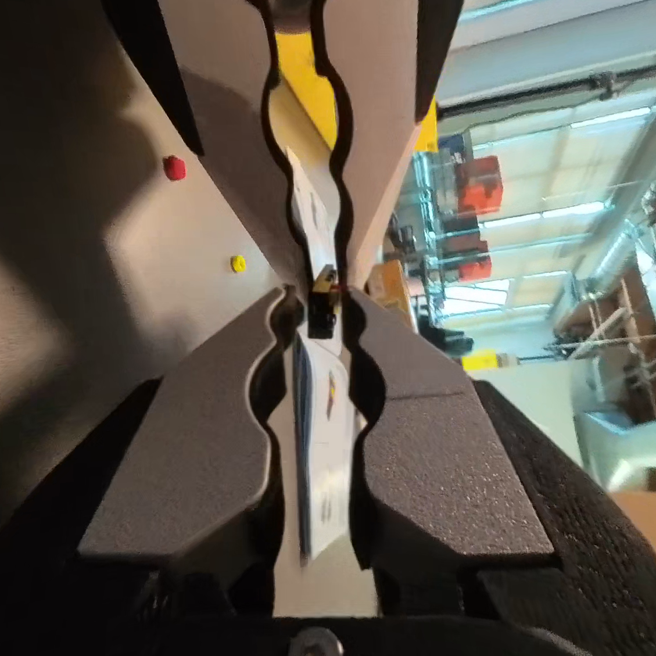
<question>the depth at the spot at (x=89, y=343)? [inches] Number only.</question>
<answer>4.9</answer>
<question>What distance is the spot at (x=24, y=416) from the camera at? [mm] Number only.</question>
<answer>102</answer>
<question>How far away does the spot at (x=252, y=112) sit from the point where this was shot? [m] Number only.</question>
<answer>0.129</answer>
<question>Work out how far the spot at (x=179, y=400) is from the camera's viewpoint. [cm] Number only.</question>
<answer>9.0</answer>
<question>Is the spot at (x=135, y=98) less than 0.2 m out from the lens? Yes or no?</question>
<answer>Yes</answer>
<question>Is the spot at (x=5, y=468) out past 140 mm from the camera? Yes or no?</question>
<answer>No</answer>
